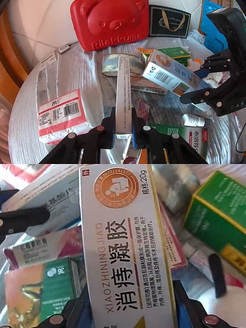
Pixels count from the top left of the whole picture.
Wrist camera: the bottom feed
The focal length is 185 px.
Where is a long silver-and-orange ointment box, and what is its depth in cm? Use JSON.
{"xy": [129, 259], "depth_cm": 9.5}
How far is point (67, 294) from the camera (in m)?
0.150
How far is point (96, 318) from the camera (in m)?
0.086
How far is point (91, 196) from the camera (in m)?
0.099
